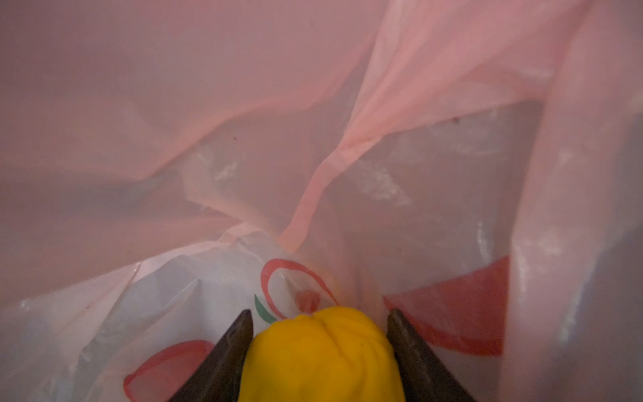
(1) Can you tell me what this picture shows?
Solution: A gripper with dark fingers is holding a rounded yellow object inside a thin, pale pinkish-white plastic bag with some red and green printing.
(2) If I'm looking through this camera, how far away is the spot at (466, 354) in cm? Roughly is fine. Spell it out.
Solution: ten centimetres
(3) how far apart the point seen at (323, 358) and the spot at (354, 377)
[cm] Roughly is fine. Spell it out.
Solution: one centimetre
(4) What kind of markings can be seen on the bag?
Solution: It has curved red shapes and a bit of green printed on it.
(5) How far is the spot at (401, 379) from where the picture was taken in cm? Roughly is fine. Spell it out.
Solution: eight centimetres
